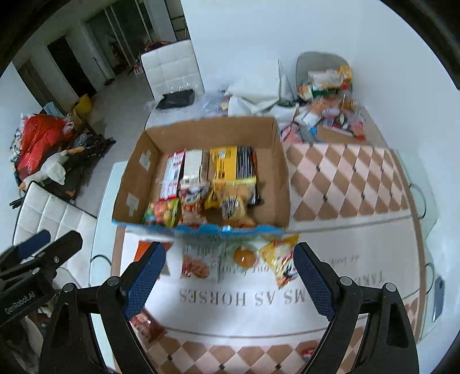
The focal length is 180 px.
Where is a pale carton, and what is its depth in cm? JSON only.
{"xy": [193, 165], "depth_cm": 41.7}
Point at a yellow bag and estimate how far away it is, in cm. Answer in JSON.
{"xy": [280, 259], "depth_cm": 31.4}
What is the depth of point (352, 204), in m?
0.359
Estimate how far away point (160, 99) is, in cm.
109.4
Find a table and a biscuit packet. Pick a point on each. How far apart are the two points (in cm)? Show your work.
Table: pixel (345, 184), depth ≈ 38.3 cm
Biscuit packet: pixel (198, 263), depth ≈ 34.4 cm
Offset in the image plane ≈ 39.6 cm
Depth offset = 38.3 − 34.4 = 3.9 cm
Distance = √(offset in the image plane² + depth offset²) = √(39.6² + 3.9²) = 39.8 cm
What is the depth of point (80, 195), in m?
1.409
